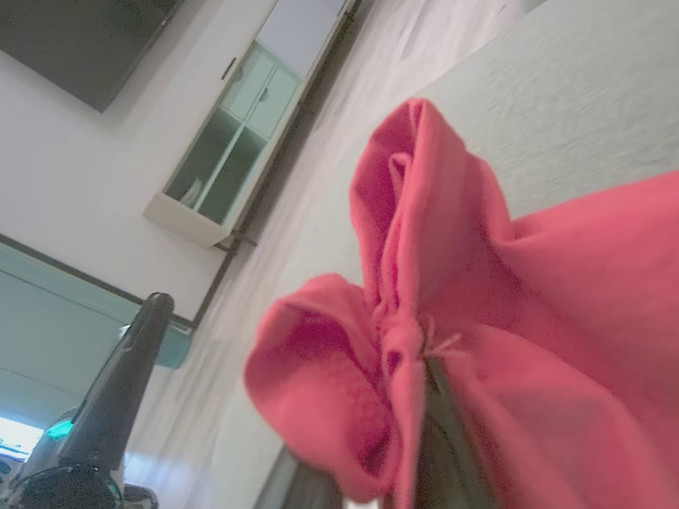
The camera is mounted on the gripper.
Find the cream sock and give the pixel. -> I don't see the cream sock anywhere in the frame.
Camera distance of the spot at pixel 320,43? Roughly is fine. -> 8 ft from the camera.
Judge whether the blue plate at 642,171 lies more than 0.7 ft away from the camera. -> The camera can't see the blue plate from here.
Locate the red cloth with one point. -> 602,296
